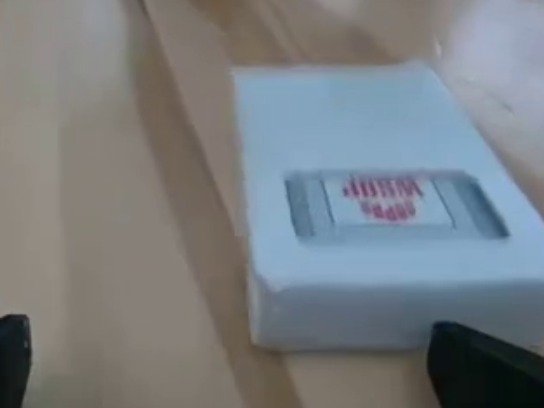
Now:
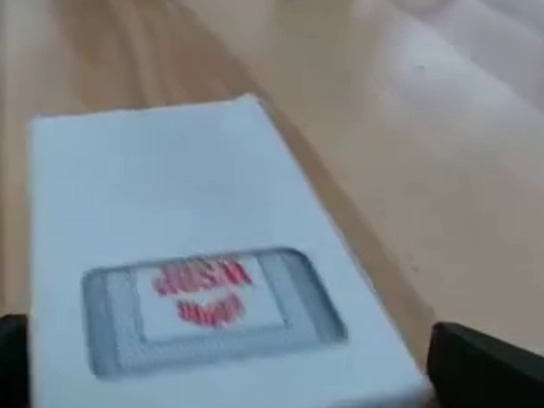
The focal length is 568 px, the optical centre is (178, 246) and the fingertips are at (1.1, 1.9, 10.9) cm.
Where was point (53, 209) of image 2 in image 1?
[263, 127]
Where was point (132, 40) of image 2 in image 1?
[265, 19]
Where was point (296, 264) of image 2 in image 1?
[462, 184]
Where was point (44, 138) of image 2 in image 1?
[246, 87]
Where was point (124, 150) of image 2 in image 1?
[314, 96]
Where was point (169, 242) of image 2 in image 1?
[356, 156]
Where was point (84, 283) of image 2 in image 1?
[286, 184]
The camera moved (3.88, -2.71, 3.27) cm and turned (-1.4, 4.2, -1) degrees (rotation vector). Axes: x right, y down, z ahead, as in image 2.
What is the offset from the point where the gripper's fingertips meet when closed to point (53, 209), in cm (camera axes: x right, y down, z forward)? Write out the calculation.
In image 1: (263, 127)
Lens distortion: small
Without the rotation = (263, 127) rotated by (1.4, -4.2, 1) degrees = (223, 115)
Shift in x = 223 - 53 = 170 px
Pixels from centre = 223 - 178 = 45 px
Depth = (focal length · move right - pixels from centre · move ahead) / shift = (568 · 3.88 - 45 · 3.27) / 170 = (2203.84 - 147.15) / 170 = 2056.69 / 170 = 12.1 cm
Right of the camera = (x - centre x) · depth / focal length = (53 - 178) · 12.1 / 568 = -2.7 cm
Down from the camera = (y - centre y) · depth / focal length = (209 - 246) · 12.1 / 568 = -0.8 cm
From the fingertips = (right, down, depth) - fingertips = (-2.7, -0.8, 12.1) - (1.1, 1.9, 10.9) = (-3.8, -2.7, 1.2) cm
Would closing now pinch that exact spot? no
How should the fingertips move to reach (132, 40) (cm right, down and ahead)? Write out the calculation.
In image 1: (265, 19)
Lens distortion: small
Without the rotation = (265, 19) rotated by (1.4, -4.2, 1) degrees = (228, 6)
Shift in x = 228 - 132 = 96 px
Pixels from centre = 228 - 178 = 50 px
Depth = (focal length · move right - pixels from centre · move ahead) / shift = (568 · 3.88 - 50 · 3.27) / 96 = (2203.84 - 163.5) / 96 = 2040.34 / 96 = 21.3 cm
Right of the camera = (x - centre x) · depth / focal length = (132 - 178) · 21.3 / 568 = -1.7 cm
Down from the camera = (y - centre y) · depth / focal length = (40 - 246) · 21.3 / 568 = -7.7 cm
From the fingertips = (right, down, depth) - fingertips = (-1.7, -7.7, 21.3) - (1.1, 1.9, 10.9) = (-2.8, -9.6, 10.4) cm
Would closing now pinch that exact spot? no
